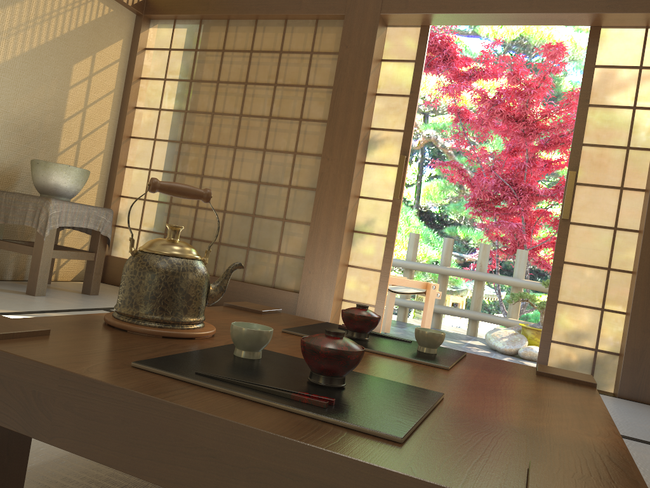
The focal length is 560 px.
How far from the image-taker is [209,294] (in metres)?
1.17

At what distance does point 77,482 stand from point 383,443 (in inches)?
31.6

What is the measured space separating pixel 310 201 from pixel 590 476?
137 inches

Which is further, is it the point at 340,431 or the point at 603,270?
the point at 603,270

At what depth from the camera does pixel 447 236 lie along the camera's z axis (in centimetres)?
978

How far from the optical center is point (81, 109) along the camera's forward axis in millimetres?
4283

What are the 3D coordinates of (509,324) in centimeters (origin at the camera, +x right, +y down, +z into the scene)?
(195, 85, 596)

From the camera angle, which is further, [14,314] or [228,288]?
[228,288]

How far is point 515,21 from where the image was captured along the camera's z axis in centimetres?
366

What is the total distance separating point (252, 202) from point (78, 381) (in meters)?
3.56

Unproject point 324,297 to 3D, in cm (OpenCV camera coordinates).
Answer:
(0, 37, 388)

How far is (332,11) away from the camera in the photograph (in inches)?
158

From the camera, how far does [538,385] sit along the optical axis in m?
1.19

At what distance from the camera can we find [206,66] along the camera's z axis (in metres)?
4.48

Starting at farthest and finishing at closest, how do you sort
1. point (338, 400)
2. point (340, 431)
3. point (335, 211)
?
1. point (335, 211)
2. point (338, 400)
3. point (340, 431)

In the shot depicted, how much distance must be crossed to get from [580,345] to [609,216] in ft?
2.66

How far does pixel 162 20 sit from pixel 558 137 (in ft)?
14.1

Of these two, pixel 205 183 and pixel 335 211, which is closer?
pixel 335 211

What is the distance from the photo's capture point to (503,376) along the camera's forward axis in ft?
4.04

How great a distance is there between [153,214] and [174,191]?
3.61 meters

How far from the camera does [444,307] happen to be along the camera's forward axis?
6.23m

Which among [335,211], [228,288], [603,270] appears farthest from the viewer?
[228,288]

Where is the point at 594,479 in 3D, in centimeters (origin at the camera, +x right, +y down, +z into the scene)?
(29, 26, 61)
